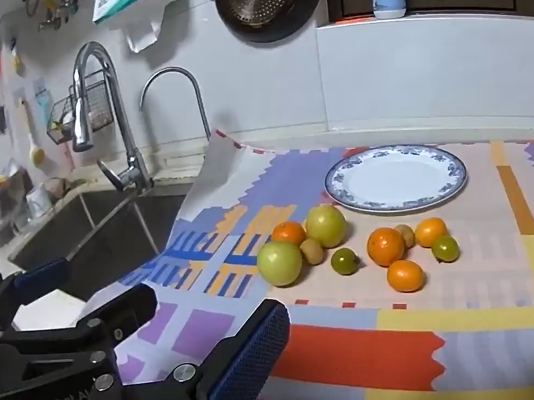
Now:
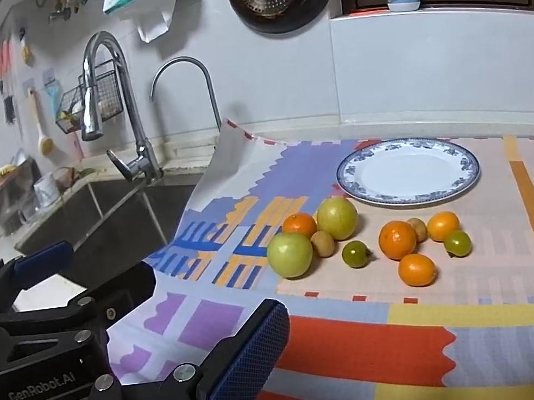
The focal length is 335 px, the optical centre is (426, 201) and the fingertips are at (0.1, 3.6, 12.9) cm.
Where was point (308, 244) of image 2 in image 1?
[297, 252]
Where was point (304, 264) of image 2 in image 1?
[293, 272]
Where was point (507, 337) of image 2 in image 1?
[495, 341]
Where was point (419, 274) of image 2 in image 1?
[408, 280]
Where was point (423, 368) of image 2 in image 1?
[413, 373]
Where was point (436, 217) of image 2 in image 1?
[424, 223]
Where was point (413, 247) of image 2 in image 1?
[401, 254]
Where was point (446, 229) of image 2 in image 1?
[433, 234]
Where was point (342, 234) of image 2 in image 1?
[331, 241]
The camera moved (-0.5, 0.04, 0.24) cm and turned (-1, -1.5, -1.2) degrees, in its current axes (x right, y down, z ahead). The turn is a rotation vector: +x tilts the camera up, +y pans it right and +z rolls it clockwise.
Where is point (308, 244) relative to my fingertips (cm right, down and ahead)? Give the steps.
In image 1: (297, 252)
Lens distortion: small
With the camera's turn undone = (297, 252) rotated by (1, 1.5, 1.2) degrees = (306, 243)
Parallax in x = 306 - 308 = -2 px, too small to triangulate
Depth by eye ≈ 32.8 cm
Right of the camera ≈ -12.2 cm
Down from the camera ≈ 4.4 cm
Offset = (right, down, depth) - fingertips = (-12.2, 4.4, 32.8) - (0.1, 3.6, 12.9) = (-12.3, 0.8, 19.9) cm
Between the fingers? no
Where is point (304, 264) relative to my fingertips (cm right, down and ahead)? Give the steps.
In image 1: (293, 272)
Lens distortion: too large to triangulate
Depth by eye ≈ 32.2 cm
Right of the camera ≈ -12.5 cm
Down from the camera ≈ 6.4 cm
Offset = (right, down, depth) - fingertips = (-12.5, 6.4, 32.2) - (0.1, 3.6, 12.9) = (-12.6, 2.8, 19.3) cm
Between the fingers? no
